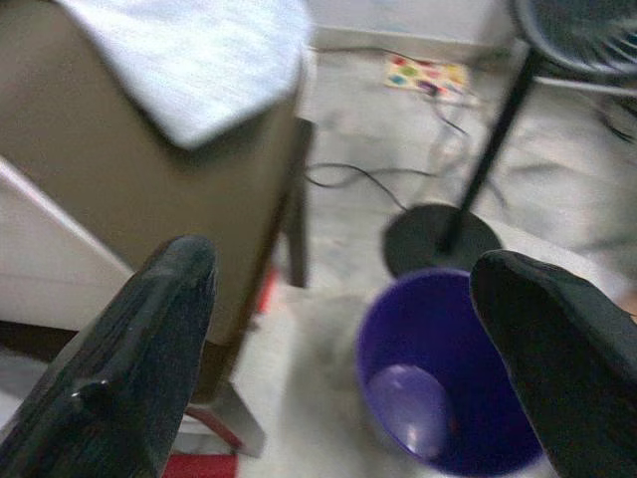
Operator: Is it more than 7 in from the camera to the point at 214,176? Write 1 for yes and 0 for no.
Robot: 1
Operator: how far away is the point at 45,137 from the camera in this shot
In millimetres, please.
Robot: about 143 mm
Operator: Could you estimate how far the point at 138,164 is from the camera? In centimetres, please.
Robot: about 18.3 cm
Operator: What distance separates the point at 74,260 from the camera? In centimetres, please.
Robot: about 18.7 cm
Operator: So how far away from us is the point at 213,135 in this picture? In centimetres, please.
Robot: about 23.8 cm
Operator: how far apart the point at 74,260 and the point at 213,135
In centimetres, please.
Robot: about 10.1 cm
